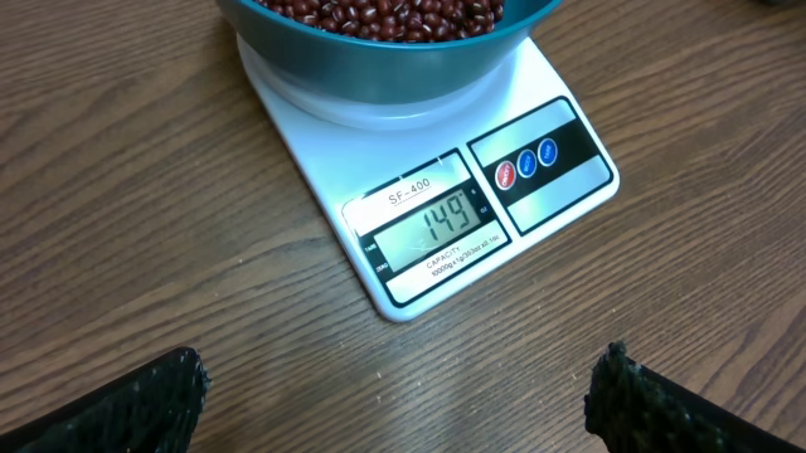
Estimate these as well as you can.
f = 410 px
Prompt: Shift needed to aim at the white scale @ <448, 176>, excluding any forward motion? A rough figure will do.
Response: 23 mm right, 4 mm up.

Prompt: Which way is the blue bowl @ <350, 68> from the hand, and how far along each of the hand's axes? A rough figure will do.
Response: 18 mm left, 59 mm up, 81 mm forward.

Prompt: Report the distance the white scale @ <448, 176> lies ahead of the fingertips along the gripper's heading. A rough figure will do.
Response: ~126 mm.

